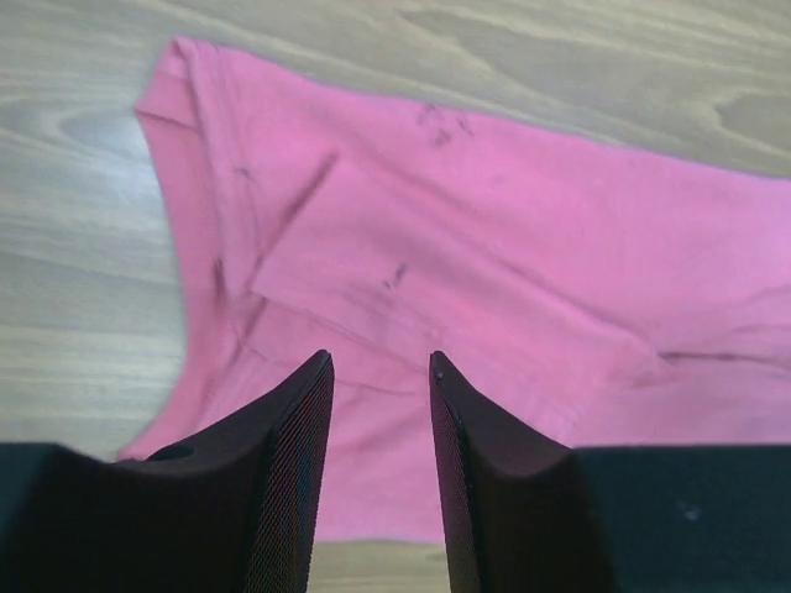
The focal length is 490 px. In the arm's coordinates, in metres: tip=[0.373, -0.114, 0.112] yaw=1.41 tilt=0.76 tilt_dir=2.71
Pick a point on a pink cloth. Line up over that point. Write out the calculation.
Pink cloth: pixel (602, 284)
Where the gripper would land: (338, 304)
Error right in the picture ≈ 0.153 m
Error up in the picture ≈ 0.005 m
Picture right, in the arm's axes = (cos(yaw), sin(yaw)) = (cos(1.41), sin(1.41)) = (0.160, 0.987)
Picture up, in the arm's axes = (-sin(yaw), cos(yaw)) = (-0.987, 0.160)
Move = error right · picture right + error up · picture up = 0.153 · (0.160, 0.987) + 0.005 · (-0.987, 0.160) = (0.020, 0.152) m
Target = tip + move = (0.373, -0.114) + (0.020, 0.152) = (0.393, 0.038) m
Length of the move = √(0.020² + 0.152²) = 0.153 m
Lined up before the move (within 0.02 m)? 0.153 ≥ 0.02, so no
